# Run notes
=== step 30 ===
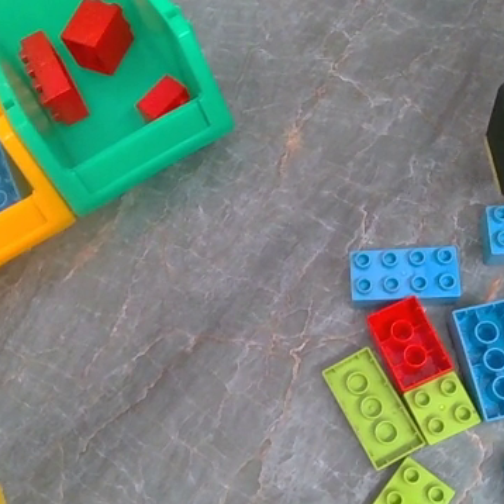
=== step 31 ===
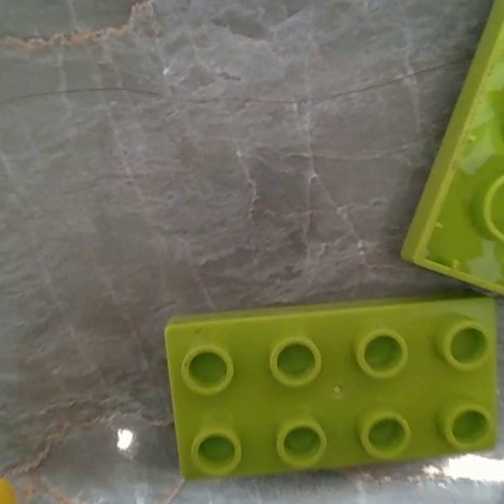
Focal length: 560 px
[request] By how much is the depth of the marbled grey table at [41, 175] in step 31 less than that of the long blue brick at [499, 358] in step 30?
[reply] 204 mm
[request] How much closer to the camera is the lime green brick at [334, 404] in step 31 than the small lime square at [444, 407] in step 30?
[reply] 199 mm
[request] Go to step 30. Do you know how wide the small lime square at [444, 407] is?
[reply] approximately 32 mm
